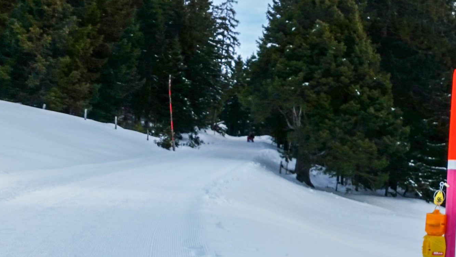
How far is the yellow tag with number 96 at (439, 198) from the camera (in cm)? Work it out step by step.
Edge pixels: (438, 189), (438, 205)
Real size ~ 9.7 cm
Size in pixels = 205 - 189 = 16 px
Focal length ~ 500 px
Depth = focal length * real size / size in pixels = 500 * 9.7 / 16 = 303.1 cm
